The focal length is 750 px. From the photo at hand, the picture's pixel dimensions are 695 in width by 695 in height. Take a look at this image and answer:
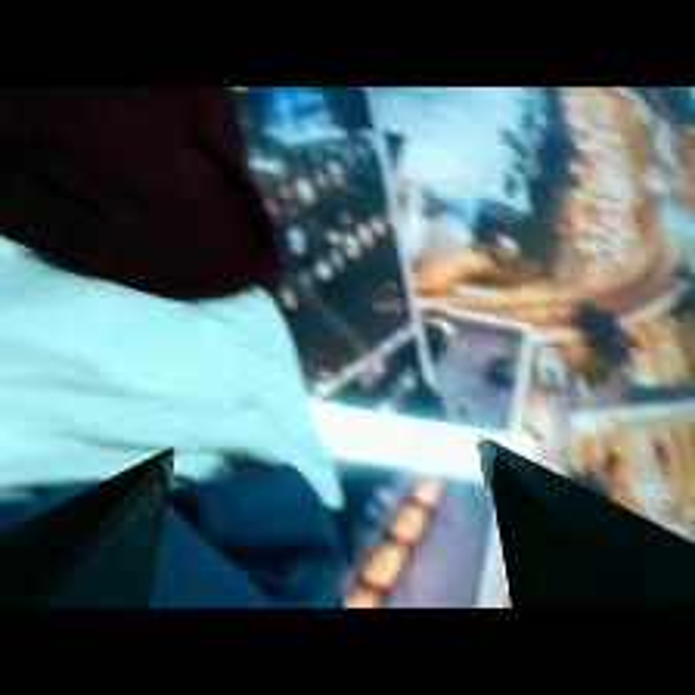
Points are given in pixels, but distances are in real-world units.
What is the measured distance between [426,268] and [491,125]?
0.126 meters

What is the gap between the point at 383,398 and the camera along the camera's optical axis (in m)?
0.439

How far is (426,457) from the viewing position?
441mm

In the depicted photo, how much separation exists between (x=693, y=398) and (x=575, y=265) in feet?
0.415

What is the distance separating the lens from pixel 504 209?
1.661ft

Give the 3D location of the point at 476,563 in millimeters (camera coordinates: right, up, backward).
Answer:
(89, -120, -437)

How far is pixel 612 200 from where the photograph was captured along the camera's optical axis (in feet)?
1.810

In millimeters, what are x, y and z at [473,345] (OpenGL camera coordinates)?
(94, 9, -472)

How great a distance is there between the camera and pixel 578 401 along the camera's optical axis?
491mm

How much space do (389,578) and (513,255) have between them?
9.03 inches

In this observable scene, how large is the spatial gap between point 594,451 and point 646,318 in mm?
113

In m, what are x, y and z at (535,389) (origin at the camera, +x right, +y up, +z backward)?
(0.136, -0.019, -0.482)

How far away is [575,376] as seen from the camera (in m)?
0.495

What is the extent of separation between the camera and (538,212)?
516 mm

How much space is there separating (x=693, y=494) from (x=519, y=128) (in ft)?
0.918

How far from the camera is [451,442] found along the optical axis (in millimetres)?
451

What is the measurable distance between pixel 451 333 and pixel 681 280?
0.664 ft

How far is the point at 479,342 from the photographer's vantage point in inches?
18.69
